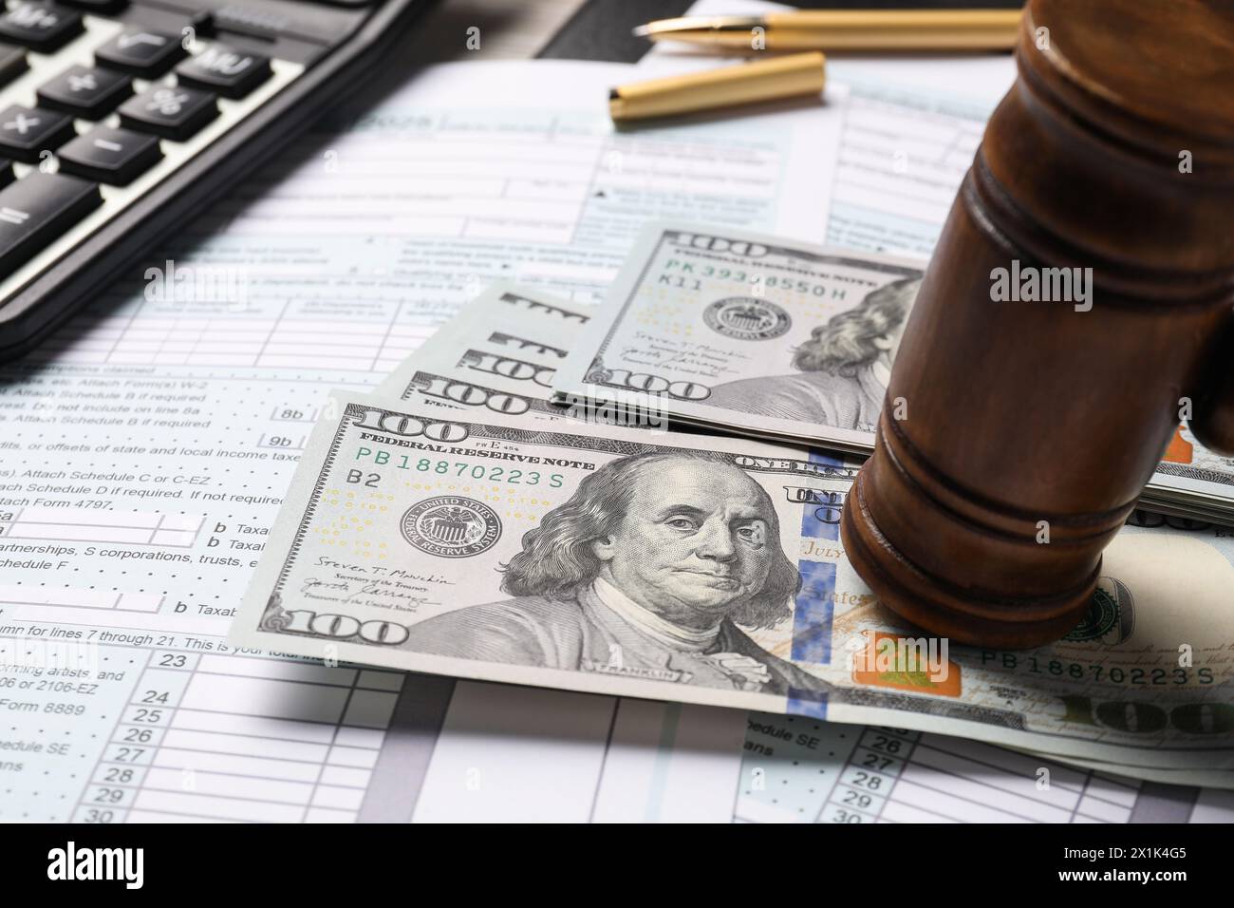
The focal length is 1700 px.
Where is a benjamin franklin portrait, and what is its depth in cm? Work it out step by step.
Location: (643, 580)
Opposite edges: (402, 644), (788, 558)
Size in pixels = sqrt((788 - 402)^2 + (644 - 558)^2) = 395 px
Real size: about 6.4 cm
Distance from the camera = focal length * real size / size in pixels = 1700 * 6.4 / 395 = 27.5 cm
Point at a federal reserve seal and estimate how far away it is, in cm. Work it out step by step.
Location: (451, 526)
Opposite edges: (399, 524), (500, 529)
Size in pixels = sqrt((500 - 399)^2 + (529 - 524)^2) = 101 px
Real size: about 1.7 cm
Distance from the camera = focal length * real size / size in pixels = 1700 * 1.7 / 101 = 28.6 cm
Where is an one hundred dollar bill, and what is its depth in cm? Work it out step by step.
Location: (747, 336)
Opposite edges: (584, 332), (899, 340)
Size in pixels = sqrt((899 - 584)^2 + (340 - 332)^2) = 315 px
Real size: about 6.1 cm
Distance from the camera = focal length * real size / size in pixels = 1700 * 6.1 / 315 = 32.9 cm
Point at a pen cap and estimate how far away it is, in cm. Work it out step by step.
Location: (719, 86)
Opposite edges: (608, 106), (823, 69)
Size in pixels = sqrt((823 - 608)^2 + (106 - 69)^2) = 218 px
Real size: about 5.1 cm
Distance from the camera = focal length * real size / size in pixels = 1700 * 5.1 / 218 = 39.8 cm
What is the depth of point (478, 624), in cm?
27.0
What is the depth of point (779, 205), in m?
0.369
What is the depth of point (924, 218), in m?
0.368
